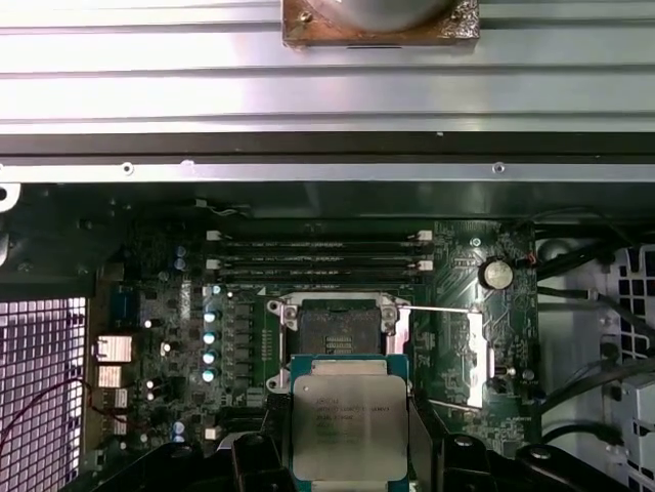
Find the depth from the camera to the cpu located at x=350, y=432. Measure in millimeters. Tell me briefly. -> The cpu located at x=350, y=432 sits 149 millimeters from the camera.
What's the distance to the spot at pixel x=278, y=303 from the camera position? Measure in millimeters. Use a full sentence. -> The camera is separated from the spot at pixel x=278, y=303 by 293 millimeters.
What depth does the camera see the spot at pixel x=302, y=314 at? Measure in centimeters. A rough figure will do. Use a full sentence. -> The distance from the camera to the spot at pixel x=302, y=314 is 29 centimeters.
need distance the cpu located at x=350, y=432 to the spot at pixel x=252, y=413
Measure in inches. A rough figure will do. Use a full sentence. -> The straight-line distance between the cpu located at x=350, y=432 and the spot at pixel x=252, y=413 is 6 inches.
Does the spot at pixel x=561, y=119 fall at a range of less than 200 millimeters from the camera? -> no
